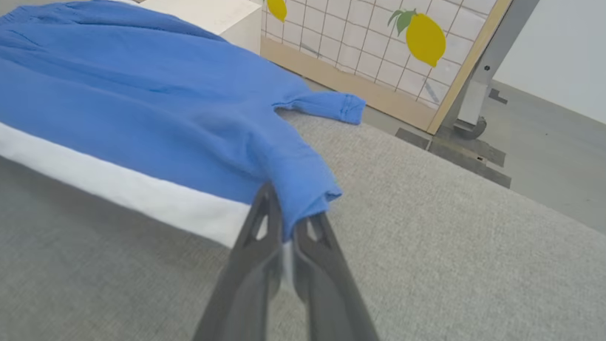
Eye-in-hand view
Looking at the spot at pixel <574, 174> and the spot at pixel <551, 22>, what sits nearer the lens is the spot at pixel <551, 22>.
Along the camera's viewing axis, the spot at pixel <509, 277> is 23.7 cm out.
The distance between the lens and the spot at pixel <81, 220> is 20.9 cm.
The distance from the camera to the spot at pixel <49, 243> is 19.7 cm.
